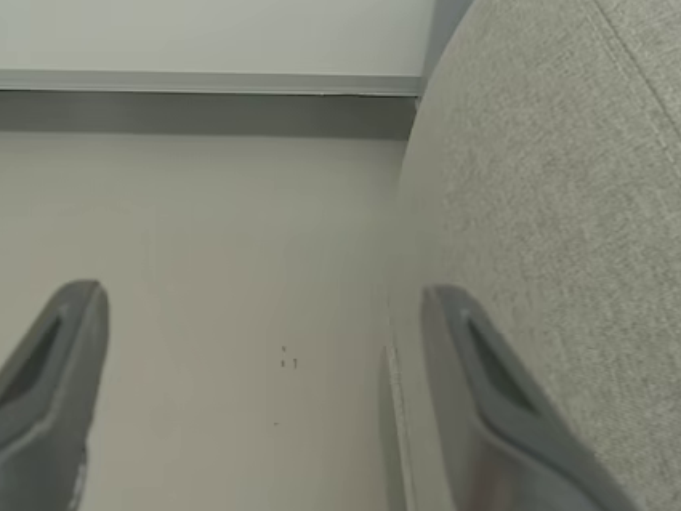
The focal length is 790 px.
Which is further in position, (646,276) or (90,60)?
(90,60)

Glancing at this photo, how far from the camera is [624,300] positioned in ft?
0.70

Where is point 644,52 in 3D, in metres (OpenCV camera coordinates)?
(0.093, -0.063, 0.254)

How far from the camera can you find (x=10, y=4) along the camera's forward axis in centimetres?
60.3

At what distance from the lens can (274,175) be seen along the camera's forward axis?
68.9 cm

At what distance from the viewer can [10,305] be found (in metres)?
0.56

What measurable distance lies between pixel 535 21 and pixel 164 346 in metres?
0.35

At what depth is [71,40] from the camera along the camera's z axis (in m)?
0.63

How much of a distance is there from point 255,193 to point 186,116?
128mm

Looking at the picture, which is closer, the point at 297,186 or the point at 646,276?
the point at 646,276

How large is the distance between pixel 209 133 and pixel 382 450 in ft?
1.15

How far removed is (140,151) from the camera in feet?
2.29

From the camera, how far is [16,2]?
1.974 ft

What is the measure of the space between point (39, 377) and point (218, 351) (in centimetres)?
47.1

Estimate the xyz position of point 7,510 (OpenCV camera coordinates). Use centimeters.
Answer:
(-3.3, 2.5, 7.4)

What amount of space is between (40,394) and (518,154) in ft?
0.72

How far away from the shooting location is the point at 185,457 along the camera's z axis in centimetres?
49.1

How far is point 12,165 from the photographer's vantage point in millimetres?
665

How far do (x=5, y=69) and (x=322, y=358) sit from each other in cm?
37.2

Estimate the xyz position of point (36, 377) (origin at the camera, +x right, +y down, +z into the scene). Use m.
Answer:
(-0.035, 0.014, 0.086)
